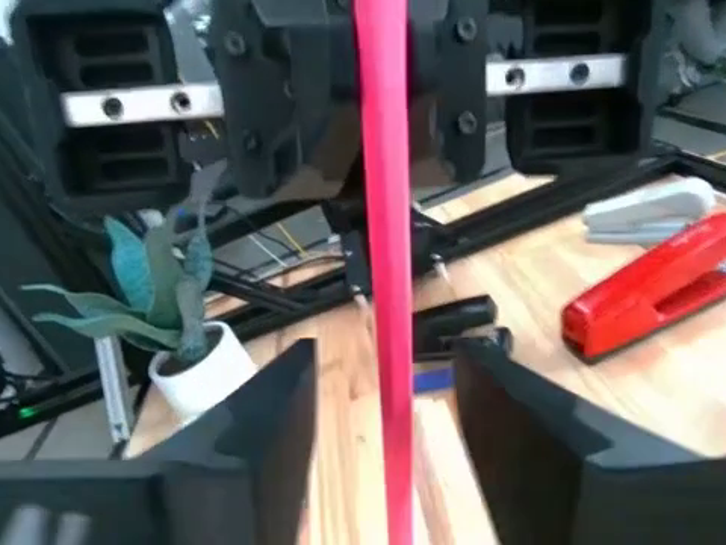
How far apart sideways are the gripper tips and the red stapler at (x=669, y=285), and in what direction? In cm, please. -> 24.8 centimetres right
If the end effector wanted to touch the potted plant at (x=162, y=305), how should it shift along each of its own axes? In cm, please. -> 18.3 centimetres left, 13.3 centimetres down, 32.3 centimetres forward
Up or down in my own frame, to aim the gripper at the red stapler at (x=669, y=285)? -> Down
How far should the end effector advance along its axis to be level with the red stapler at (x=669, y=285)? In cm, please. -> ~26.5 centimetres
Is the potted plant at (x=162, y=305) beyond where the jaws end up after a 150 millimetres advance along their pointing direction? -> Yes
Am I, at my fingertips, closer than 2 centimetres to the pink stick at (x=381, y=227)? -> No
